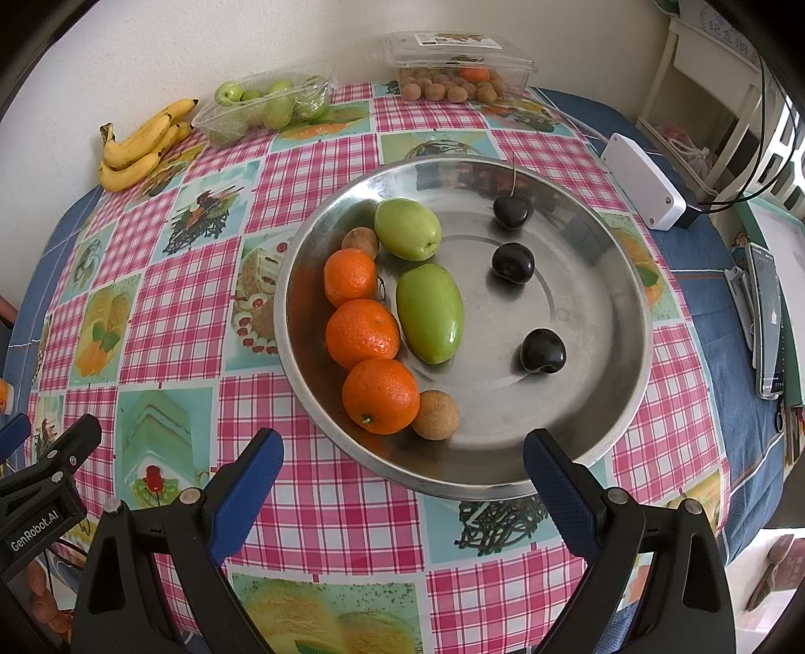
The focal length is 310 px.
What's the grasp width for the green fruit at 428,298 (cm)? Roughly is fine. 3
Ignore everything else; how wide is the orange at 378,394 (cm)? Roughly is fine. 4
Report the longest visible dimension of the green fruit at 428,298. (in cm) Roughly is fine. 5
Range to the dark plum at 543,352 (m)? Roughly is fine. 0.16
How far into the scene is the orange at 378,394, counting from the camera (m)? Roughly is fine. 0.13
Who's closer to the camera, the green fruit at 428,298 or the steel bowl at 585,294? green fruit
